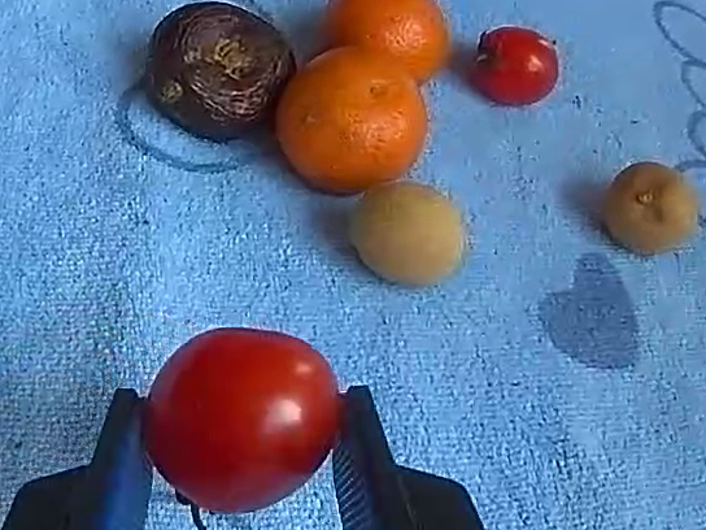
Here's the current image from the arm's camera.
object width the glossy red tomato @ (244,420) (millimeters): 29
